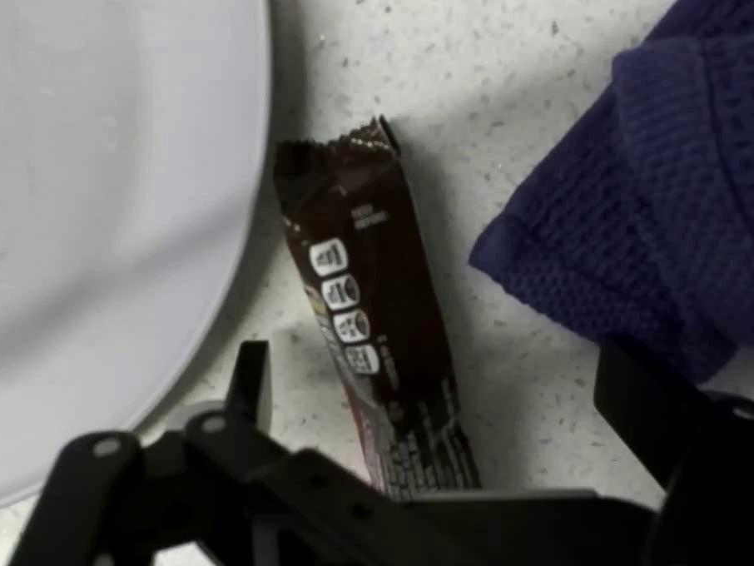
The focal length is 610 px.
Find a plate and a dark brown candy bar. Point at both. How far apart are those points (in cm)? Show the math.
Plate: at (24, 136), depth ≈ 15.3 cm
Dark brown candy bar: at (353, 238), depth ≈ 13.6 cm
Offset in the image plane ≈ 8.6 cm
Depth offset = 15.3 − 13.6 = 1.7 cm
Distance = √(offset in the image plane² + depth offset²) = √(8.6² + 1.7²) = 8.8 cm
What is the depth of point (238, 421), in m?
0.11
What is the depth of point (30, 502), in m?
0.20
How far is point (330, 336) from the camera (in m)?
0.15
